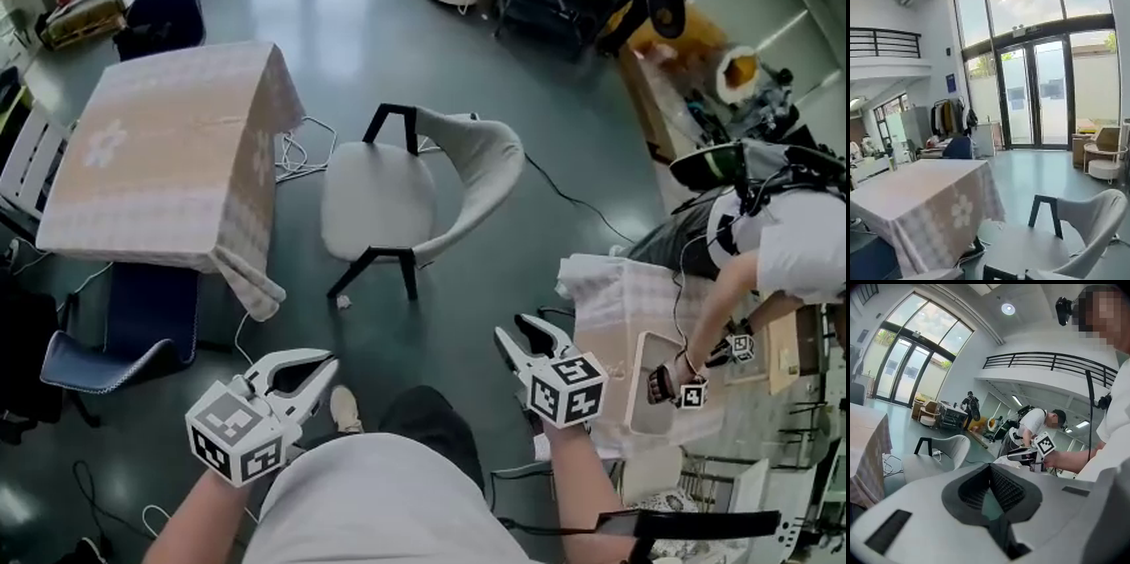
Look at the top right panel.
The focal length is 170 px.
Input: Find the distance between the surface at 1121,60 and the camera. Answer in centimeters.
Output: about 263 centimeters
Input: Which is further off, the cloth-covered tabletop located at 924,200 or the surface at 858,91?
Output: the surface at 858,91
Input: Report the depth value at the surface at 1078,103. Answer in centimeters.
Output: about 346 centimeters
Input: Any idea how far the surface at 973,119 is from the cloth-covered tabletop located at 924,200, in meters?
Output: about 3.76 meters
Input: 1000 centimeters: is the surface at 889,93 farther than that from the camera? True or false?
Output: false
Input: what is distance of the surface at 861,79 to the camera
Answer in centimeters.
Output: about 333 centimeters
